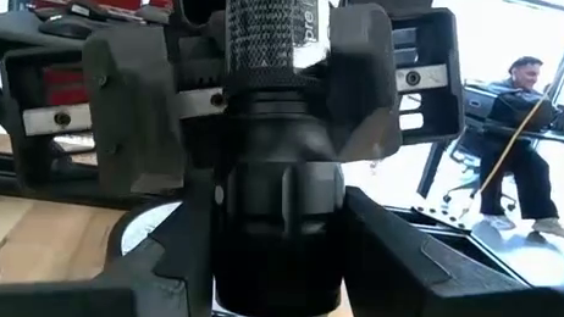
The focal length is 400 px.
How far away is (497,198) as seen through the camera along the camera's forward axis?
104.03 inches

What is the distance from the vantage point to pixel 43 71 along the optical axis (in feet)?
0.499

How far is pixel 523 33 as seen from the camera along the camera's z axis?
3.481m

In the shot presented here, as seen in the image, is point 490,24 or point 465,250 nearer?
point 465,250

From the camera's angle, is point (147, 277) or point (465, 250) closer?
point (147, 277)

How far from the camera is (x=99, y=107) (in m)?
0.139

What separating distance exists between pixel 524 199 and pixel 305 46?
2957 mm

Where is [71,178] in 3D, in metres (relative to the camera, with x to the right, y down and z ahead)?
(-0.092, 0.009, 0.167)

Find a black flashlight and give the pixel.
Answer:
(274, 54)

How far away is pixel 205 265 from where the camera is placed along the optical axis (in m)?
0.085

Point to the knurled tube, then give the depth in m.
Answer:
(276, 10), 0.101 m

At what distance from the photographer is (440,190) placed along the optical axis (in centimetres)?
269.5

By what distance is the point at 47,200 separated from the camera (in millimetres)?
413

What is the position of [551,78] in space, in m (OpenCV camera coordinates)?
(2.330, -0.701, 3.618)

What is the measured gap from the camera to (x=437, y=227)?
557 millimetres

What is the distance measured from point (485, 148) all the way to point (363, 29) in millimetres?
2716

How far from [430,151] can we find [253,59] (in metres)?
2.694

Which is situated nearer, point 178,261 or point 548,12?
point 178,261

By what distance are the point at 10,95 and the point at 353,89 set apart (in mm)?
133
